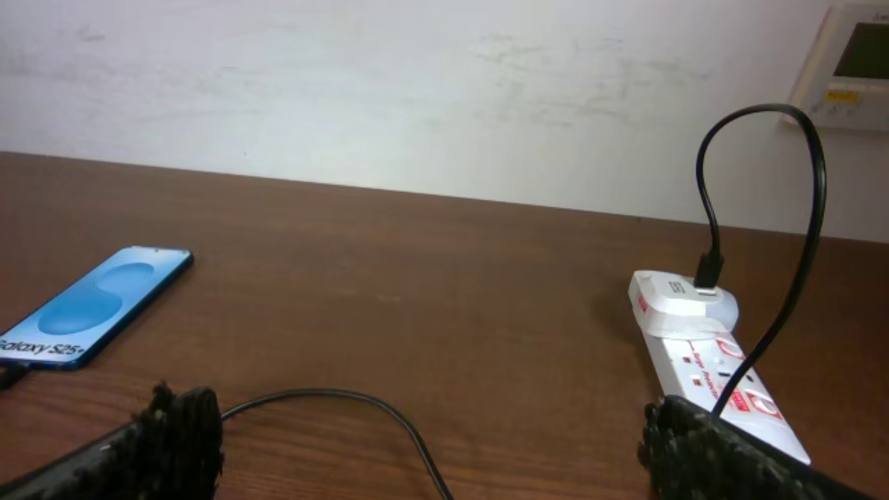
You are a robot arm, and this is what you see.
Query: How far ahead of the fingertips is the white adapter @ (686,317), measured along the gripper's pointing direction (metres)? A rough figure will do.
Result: 0.22
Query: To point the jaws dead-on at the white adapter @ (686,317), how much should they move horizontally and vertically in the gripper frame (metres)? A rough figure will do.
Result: 0.18 right, 0.12 down
